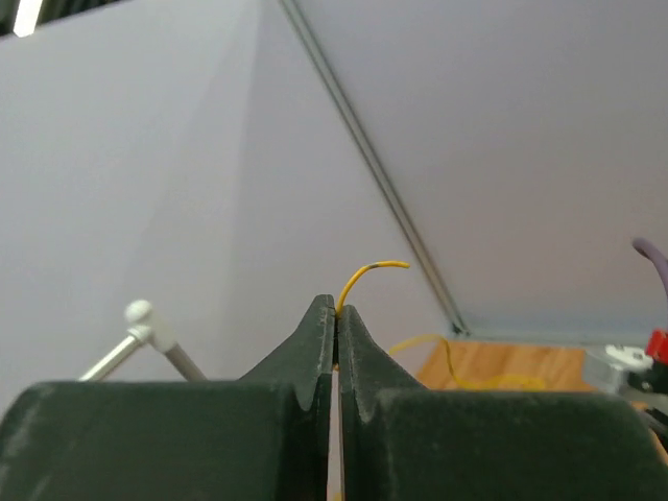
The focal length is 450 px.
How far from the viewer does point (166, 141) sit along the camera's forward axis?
2.412ft

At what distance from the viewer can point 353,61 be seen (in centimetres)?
91.5

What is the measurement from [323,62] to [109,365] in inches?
29.01

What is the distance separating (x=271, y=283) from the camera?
83.8 centimetres

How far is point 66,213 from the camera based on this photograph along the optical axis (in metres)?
0.634

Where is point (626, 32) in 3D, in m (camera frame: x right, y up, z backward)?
(0.408, 0.303, -0.619)

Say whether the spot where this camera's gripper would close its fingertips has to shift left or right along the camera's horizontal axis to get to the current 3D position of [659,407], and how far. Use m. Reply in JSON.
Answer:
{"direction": "right", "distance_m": 0.209}

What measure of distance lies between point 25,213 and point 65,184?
0.212ft

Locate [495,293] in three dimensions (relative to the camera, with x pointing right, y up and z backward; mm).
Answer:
(375, -101, -1042)

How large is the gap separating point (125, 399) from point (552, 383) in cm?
94.5

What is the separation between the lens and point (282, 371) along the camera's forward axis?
87 millimetres

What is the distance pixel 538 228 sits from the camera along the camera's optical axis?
881 millimetres

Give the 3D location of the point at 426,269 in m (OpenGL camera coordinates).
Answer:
(0.227, -0.048, -1.108)

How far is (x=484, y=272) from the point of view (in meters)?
1.026

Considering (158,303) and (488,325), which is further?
(488,325)

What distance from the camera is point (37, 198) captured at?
2.009 ft

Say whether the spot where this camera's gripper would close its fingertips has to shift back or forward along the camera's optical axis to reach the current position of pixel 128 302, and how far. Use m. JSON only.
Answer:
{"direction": "forward", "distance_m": 0.526}

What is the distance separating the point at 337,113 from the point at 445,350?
611 mm

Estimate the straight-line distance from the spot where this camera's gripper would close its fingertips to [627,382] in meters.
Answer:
0.240

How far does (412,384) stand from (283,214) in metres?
0.800

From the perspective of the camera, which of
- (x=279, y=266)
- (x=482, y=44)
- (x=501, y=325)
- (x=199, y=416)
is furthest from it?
(x=501, y=325)

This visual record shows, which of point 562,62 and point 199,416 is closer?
point 199,416

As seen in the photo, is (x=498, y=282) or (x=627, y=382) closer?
(x=627, y=382)

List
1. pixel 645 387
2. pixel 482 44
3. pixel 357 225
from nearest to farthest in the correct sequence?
pixel 645 387 < pixel 482 44 < pixel 357 225

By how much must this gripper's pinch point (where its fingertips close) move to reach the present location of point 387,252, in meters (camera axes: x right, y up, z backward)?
(0.124, 0.016, -0.897)

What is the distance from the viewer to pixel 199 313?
74.5 cm

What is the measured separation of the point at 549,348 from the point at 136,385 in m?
1.017
